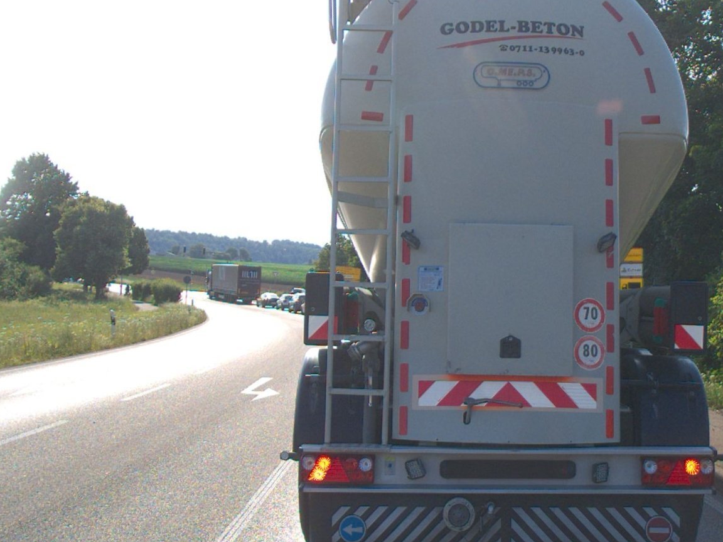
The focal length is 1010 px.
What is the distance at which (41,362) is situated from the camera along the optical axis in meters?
25.2

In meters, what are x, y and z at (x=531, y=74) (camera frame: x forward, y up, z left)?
(6.08, 1.13, -1.03)

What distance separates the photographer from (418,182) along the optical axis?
20.1 feet

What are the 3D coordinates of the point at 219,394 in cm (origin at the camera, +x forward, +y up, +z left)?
(1736, -198, 237)

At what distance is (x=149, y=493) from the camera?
832cm

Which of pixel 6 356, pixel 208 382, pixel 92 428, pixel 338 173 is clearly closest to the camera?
pixel 338 173

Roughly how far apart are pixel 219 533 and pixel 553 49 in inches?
146

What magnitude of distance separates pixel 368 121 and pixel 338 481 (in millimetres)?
2073

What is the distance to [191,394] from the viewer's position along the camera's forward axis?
17189 mm

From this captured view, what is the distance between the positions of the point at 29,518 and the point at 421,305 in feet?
11.0

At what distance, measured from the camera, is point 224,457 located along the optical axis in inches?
408

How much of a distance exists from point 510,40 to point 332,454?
8.50 feet

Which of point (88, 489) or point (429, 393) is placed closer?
point (429, 393)

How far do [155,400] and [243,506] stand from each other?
8541 millimetres

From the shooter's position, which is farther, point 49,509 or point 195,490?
point 195,490

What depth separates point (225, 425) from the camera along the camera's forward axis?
12.9 metres

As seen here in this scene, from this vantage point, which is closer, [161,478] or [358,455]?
[358,455]

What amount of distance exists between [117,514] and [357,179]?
9.74 feet

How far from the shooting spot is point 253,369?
23961 millimetres

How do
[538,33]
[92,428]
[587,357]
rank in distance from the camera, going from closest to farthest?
[587,357]
[538,33]
[92,428]

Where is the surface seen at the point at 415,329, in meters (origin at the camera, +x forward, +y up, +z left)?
(5.97, -0.32, -0.32)

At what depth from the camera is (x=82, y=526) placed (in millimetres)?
7153

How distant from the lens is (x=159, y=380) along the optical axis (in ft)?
65.4
